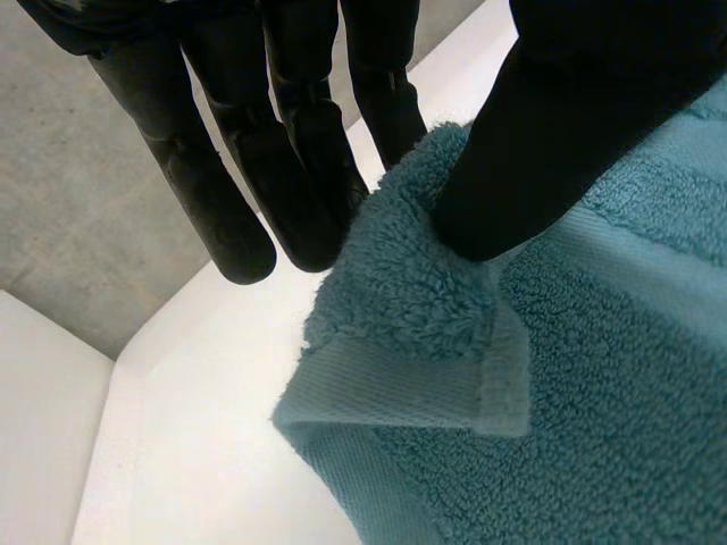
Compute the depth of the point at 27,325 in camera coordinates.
47 centimetres
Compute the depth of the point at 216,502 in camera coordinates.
23 centimetres
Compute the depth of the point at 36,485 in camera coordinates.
33 centimetres
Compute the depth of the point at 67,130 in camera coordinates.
48 centimetres
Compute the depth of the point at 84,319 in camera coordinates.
55 centimetres
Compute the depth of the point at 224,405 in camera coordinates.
30 centimetres
